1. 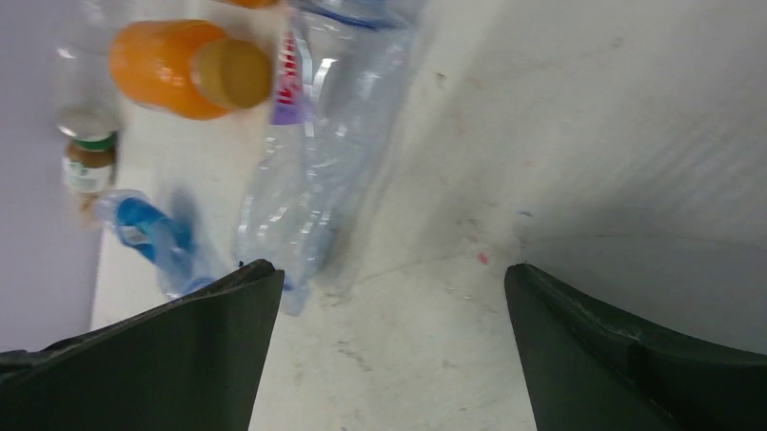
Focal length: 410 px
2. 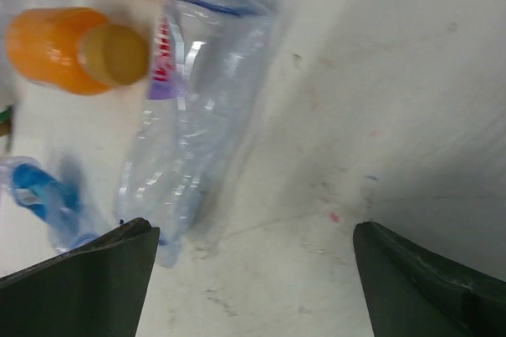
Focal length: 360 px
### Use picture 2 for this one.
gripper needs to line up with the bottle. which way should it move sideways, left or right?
left

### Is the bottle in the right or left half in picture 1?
left

